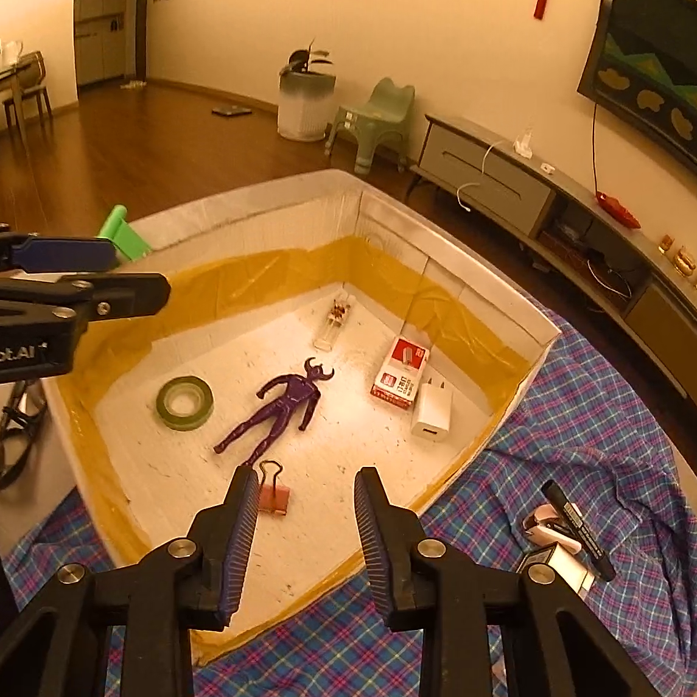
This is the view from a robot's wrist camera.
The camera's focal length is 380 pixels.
The estimated width of the green tape roll @ (185, 402) is 4.9 centimeters.
Looking through the camera, the plaid cloth @ (579, 455) is about 27.5 centimeters away.
The depth of the black marker @ (577, 529) is 23.2 centimeters.
A string stretched from the pink binder clip @ (273, 495) to the black marker @ (577, 529) would measure 25.3 centimeters.
